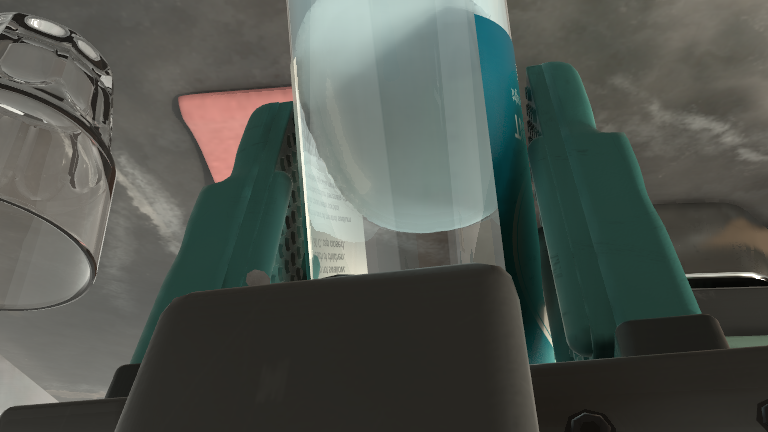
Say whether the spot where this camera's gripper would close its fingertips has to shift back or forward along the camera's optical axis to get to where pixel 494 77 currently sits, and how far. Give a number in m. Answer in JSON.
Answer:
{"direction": "back", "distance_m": 0.035}

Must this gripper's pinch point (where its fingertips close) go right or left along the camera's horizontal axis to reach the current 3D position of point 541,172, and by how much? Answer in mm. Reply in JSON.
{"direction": "right", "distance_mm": 19}

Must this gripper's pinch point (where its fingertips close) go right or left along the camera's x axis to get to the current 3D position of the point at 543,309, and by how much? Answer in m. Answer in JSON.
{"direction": "right", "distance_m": 0.022}

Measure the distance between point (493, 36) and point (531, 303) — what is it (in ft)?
0.161

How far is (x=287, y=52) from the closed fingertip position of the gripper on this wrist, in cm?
13.5

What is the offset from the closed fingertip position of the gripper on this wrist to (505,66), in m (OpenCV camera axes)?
(0.015, -0.009, -0.030)

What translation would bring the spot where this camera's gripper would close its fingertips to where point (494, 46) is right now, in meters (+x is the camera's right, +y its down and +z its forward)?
(0.013, -0.012, -0.033)

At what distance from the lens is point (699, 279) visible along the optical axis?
33.7 centimetres

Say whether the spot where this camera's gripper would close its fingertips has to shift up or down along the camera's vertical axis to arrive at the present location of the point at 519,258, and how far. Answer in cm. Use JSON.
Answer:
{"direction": "down", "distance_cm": 2.6}

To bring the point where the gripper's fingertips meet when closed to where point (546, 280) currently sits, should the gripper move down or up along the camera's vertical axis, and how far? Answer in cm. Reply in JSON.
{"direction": "down", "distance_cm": 3.1}

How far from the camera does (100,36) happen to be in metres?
0.267

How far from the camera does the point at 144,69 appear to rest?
28.1 cm

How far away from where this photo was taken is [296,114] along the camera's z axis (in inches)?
5.12

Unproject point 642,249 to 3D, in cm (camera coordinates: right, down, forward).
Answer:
(3.7, 0.5, 9.6)

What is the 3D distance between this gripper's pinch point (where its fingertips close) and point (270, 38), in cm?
13.4

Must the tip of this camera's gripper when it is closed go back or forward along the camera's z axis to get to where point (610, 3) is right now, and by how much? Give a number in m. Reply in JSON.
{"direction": "forward", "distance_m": 0.099}

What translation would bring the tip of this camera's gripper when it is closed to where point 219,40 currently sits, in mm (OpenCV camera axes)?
(-73, -51, 112)

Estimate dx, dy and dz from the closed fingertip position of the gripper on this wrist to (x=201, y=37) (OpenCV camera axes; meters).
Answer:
(-0.080, -0.052, 0.111)
